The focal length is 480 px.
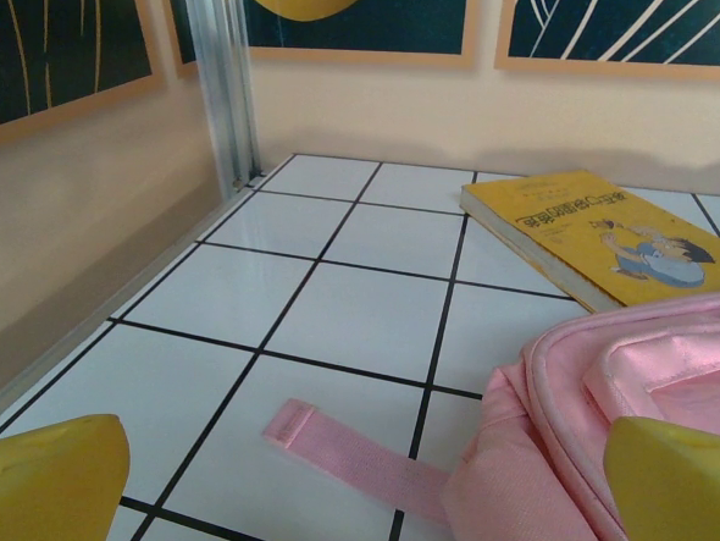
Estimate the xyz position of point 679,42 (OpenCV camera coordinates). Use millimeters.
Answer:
(261, -187, 390)

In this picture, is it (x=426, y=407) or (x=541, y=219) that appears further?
(x=541, y=219)

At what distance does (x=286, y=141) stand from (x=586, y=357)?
0.42 meters

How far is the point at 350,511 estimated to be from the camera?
20.2cm

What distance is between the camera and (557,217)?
1.236 ft

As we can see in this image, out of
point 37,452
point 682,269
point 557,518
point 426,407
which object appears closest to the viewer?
point 37,452

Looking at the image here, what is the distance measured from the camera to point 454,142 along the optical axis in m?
0.49

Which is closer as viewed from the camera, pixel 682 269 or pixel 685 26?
pixel 682 269

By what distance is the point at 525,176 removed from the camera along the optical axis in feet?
1.59

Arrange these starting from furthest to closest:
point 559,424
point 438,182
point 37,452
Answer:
point 438,182
point 559,424
point 37,452

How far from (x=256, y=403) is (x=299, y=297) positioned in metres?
0.09

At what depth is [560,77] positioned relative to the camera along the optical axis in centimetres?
42.8

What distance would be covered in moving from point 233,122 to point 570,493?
47.6 centimetres

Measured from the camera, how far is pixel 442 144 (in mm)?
491

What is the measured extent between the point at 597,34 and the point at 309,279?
31.9 cm

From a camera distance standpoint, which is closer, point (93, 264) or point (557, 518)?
point (557, 518)

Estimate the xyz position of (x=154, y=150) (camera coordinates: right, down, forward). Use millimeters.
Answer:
(-184, -107, 427)

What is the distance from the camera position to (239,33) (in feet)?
1.57

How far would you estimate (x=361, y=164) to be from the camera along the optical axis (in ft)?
1.69

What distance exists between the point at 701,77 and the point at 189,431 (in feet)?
1.54

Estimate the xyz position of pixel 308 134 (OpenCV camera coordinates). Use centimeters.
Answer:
(-5.7, -14.8, 52.7)

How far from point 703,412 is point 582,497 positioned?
0.231ft

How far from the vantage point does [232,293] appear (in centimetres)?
32.8
